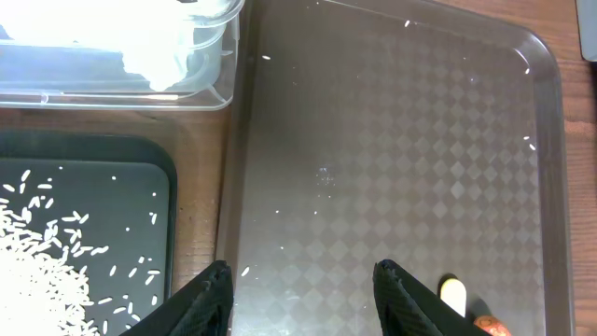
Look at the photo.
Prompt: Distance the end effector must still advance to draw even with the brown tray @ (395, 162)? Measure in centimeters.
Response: Measured along the approach axis, the fingertips are short of the brown tray @ (395, 162) by 15.4 cm.

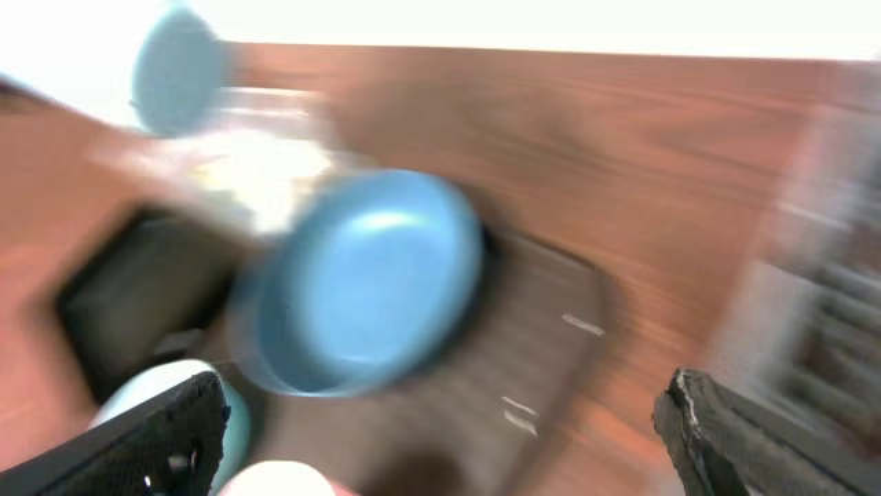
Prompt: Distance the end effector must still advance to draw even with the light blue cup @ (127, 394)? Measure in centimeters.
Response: Measured along the approach axis, the fingertips are short of the light blue cup @ (127, 394) by 23.0 cm.

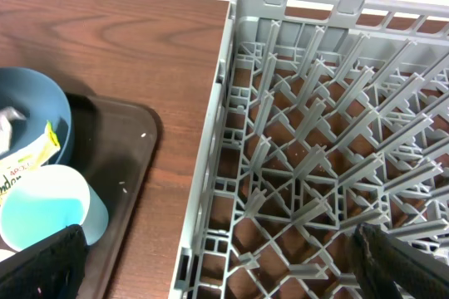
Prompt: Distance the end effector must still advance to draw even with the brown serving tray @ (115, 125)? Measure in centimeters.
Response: Measured along the approach axis, the fingertips are short of the brown serving tray @ (115, 125) by 27.1 cm.

